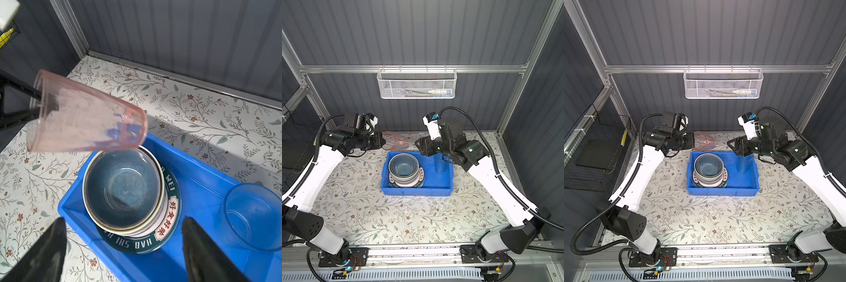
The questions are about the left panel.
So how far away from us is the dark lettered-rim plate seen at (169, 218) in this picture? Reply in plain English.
About 36.5 centimeters.
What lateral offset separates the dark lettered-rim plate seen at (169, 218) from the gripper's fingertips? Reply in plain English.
9.3 centimeters right or so.
